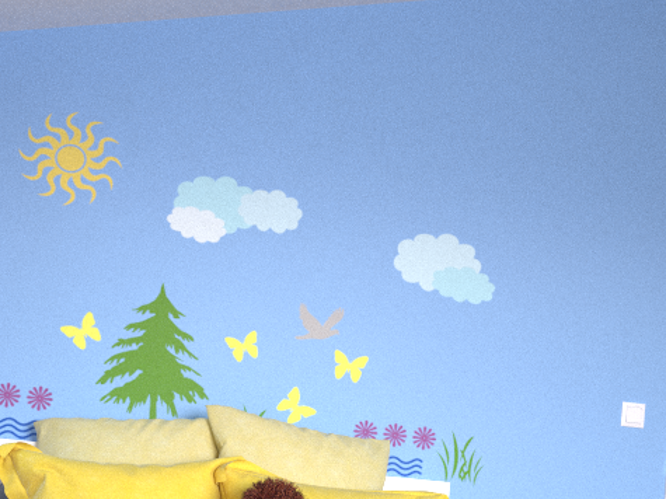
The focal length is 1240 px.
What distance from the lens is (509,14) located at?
13.9 ft

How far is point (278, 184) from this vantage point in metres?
3.97

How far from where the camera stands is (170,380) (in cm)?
379

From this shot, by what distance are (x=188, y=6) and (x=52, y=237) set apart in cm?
82

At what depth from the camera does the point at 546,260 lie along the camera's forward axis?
163 inches

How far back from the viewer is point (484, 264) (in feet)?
13.4

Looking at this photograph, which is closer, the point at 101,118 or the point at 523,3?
the point at 101,118

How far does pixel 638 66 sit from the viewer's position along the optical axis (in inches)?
170

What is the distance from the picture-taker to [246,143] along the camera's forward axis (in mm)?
3963

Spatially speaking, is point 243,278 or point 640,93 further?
point 640,93

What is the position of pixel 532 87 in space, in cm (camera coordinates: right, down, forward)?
(65, -52, 421)

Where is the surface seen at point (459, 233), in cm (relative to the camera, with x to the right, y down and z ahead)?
(40, -5, 408)

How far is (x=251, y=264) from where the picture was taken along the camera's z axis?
12.8 feet

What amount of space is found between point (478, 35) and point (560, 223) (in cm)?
67

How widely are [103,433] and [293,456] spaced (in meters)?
0.55

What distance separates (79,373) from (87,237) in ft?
1.37

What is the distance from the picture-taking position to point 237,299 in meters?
3.88

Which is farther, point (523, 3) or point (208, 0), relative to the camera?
point (523, 3)

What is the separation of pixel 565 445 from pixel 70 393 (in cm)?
160

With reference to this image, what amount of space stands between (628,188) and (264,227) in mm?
1236

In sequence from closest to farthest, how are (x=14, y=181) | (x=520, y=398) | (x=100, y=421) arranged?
(x=100, y=421) < (x=14, y=181) < (x=520, y=398)

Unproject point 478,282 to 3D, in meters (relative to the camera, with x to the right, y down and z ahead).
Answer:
(0.47, 0.11, 4.07)

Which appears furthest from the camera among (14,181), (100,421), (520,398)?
(520,398)
